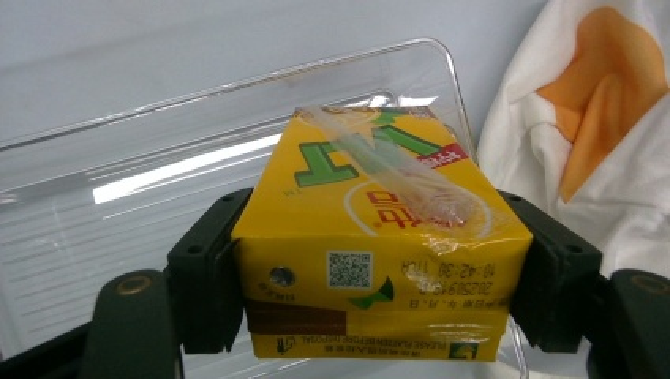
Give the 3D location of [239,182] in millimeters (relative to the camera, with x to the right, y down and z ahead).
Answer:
(-56, -4, 201)

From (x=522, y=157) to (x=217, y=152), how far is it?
0.183 meters

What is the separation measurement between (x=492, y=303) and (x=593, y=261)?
0.021 metres

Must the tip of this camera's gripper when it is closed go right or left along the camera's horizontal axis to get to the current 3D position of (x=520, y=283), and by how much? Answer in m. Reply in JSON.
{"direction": "right", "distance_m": 0.031}

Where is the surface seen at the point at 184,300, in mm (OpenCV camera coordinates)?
(-30, 22, 68)

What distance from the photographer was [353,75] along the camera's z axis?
0.206 m

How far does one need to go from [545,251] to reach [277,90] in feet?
0.554

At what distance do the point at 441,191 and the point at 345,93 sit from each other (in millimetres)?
138

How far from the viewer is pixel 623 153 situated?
163mm

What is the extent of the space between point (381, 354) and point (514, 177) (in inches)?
6.61

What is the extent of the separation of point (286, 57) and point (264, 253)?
159 mm

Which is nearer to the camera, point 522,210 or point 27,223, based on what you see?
point 522,210

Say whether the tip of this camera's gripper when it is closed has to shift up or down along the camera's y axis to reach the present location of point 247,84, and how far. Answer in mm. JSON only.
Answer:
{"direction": "up", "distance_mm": 69}

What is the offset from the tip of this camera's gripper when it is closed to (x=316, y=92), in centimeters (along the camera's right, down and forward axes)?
(-2.0, -6.5, 9.1)

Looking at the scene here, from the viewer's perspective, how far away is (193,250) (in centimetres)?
7.0

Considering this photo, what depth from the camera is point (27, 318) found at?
0.192 metres

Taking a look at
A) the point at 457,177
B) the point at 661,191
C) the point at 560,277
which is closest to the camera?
the point at 560,277

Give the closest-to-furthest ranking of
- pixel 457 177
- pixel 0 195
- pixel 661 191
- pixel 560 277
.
pixel 560 277 → pixel 457 177 → pixel 661 191 → pixel 0 195

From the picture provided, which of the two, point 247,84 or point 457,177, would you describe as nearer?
point 457,177

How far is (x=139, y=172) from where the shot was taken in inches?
7.67

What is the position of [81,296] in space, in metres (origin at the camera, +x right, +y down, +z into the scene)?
(-0.145, 0.061, 0.194)

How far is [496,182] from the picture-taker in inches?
7.75

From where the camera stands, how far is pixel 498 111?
190 millimetres

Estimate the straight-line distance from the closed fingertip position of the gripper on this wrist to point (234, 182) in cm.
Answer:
11.1

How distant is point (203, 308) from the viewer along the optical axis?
6.9 cm

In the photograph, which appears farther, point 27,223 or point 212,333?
point 27,223

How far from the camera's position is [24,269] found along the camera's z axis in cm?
19.0
